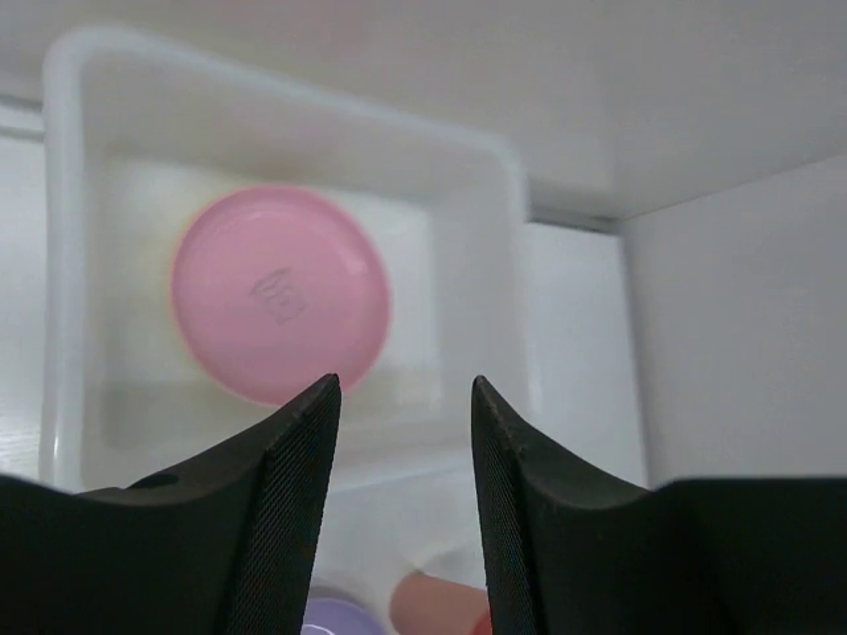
What distance is the plastic bin at pixel (160, 126) from the robot's fingertips?

35.1cm

Along the line the hand is pointing, how far ahead of the fingertips does the pink plate at pixel (281, 296) lie?

24.0cm

how much left or right till im lined up with the pink plate at pixel (281, 296)

Left: 12.8cm

